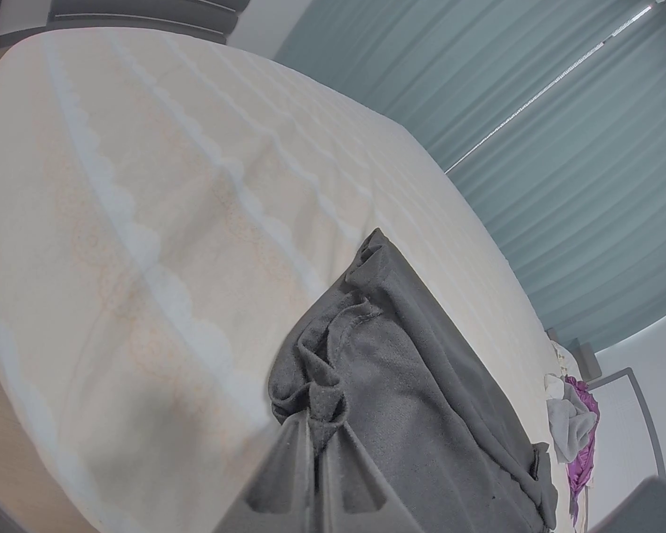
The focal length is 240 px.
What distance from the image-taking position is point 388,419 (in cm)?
12.9

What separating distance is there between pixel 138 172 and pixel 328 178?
0.178 metres

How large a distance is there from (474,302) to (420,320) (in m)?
0.239

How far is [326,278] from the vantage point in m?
0.164

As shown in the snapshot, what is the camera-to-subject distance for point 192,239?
115 millimetres

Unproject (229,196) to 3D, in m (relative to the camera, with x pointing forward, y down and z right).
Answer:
(0.146, -0.045, -0.065)

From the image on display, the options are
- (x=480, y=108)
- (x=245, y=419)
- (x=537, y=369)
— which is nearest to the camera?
(x=245, y=419)

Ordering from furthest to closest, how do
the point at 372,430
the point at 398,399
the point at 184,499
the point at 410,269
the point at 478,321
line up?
1. the point at 478,321
2. the point at 410,269
3. the point at 398,399
4. the point at 372,430
5. the point at 184,499

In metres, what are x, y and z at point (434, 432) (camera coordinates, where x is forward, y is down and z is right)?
(0.153, 0.123, 0.079)

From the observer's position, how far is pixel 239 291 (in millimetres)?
118

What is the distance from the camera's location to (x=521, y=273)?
1.405 m

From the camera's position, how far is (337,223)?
21.2 centimetres

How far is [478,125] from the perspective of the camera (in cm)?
127.0

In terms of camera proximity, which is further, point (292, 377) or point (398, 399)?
point (398, 399)

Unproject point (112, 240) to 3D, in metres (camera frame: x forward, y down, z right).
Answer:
(0.086, -0.014, -0.099)

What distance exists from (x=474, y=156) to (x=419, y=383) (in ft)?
5.339

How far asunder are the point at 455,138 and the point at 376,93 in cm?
61.4

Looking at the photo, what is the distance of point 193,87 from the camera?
19.5 cm

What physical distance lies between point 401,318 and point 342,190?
148 millimetres

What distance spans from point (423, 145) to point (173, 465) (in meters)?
1.776

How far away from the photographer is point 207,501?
0.057m

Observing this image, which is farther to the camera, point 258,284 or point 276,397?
point 258,284

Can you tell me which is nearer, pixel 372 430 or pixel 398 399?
pixel 372 430
